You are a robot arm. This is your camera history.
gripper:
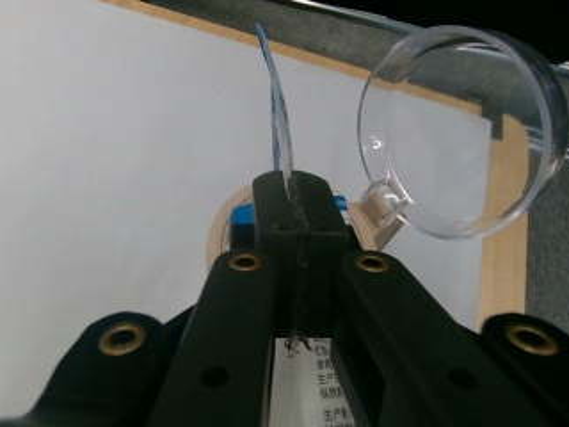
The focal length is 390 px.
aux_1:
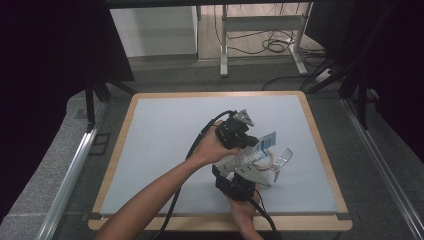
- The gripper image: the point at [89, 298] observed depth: 247 mm
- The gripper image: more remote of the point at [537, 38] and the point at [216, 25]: The point at [537, 38]
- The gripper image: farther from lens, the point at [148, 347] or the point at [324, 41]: The point at [324, 41]
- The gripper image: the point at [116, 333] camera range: 61 mm
